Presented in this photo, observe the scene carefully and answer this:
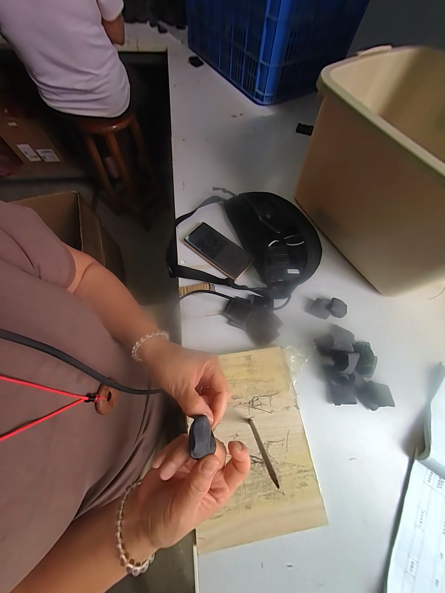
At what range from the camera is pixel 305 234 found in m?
0.440

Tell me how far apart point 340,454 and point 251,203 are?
520mm

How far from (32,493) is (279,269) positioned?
432mm

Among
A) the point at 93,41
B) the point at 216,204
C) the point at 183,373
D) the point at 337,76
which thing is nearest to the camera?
the point at 183,373

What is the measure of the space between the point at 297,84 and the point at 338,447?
42.95 inches

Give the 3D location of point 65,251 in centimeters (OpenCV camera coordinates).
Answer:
(-22.4, -6.4, 28.6)

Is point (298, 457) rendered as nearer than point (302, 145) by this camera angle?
Yes

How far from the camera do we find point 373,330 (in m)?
0.415

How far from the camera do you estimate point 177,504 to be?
0.180 meters

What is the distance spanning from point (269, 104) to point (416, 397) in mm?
1027

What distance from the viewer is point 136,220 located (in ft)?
5.302

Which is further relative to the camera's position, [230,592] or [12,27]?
[12,27]

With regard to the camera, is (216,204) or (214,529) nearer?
(214,529)

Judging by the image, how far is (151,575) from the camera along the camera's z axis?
0.792 m

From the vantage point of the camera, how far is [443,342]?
40.8cm

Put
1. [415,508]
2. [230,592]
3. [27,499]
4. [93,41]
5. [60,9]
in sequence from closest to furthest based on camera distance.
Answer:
[27,499] → [230,592] → [415,508] → [60,9] → [93,41]

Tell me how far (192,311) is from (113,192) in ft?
4.666

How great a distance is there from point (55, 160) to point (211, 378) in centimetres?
206.0

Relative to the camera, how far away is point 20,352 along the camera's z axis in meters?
0.165

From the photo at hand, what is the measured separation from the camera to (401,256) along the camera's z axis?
37.0 cm

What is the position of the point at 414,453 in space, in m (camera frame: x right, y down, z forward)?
(0.320, 0.262, 0.334)

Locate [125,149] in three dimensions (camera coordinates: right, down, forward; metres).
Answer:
(-0.574, -0.874, 1.188)

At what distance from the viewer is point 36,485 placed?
155mm
